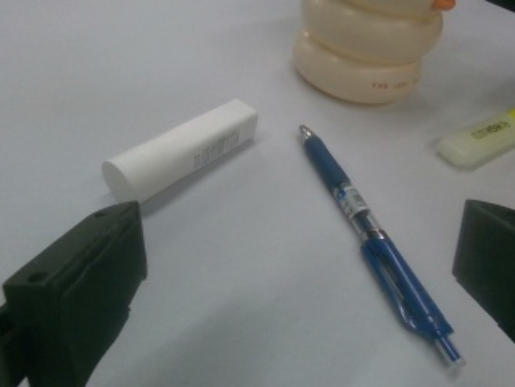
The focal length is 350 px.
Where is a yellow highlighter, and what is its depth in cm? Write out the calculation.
Position in the image: (493, 136)
Endpoints: (487, 119), (501, 153)
Size in the image = √((501 - 487)² + (153 - 119)²) = 37 px
Physical size ≈ 2.6 cm
Depth = focal length · physical size / size in the image = 350 · 2.6 / 37 = 24.6 cm
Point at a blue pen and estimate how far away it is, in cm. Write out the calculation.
Position in the image: (374, 242)
Endpoints: (300, 140), (455, 365)
Size in the image = √((455 - 300)² + (365 - 140)²) = 273 px
Physical size ≈ 13.6 cm
Depth = focal length · physical size / size in the image = 350 · 13.6 / 273 = 17.4 cm
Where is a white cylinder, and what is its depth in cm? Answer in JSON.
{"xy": [182, 149], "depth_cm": 17.3}
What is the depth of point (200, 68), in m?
0.266
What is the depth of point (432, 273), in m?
0.167
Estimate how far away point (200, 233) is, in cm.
16.4
